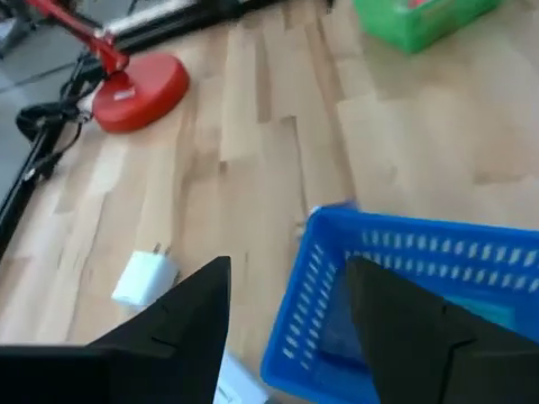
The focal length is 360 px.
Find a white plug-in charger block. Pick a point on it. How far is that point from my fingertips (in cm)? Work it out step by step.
Where the fingertips would meet: at (291, 268), depth ≈ 11.0 cm
White plug-in charger block: at (146, 281), depth ≈ 29.5 cm
Ahead = object depth − fingertip depth = 29.5 − 11.0 = 18.5 cm
Right of the fingertips ≈ -10.1 cm
Down from the fingertips ≈ 4.3 cm
Straight-line distance = √(ahead² + right² + down²) = √(18.5² + (-10.1)² + 4.3²) = 21.5 cm
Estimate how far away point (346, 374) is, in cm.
22.4
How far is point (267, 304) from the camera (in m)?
0.28
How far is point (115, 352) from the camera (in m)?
0.04
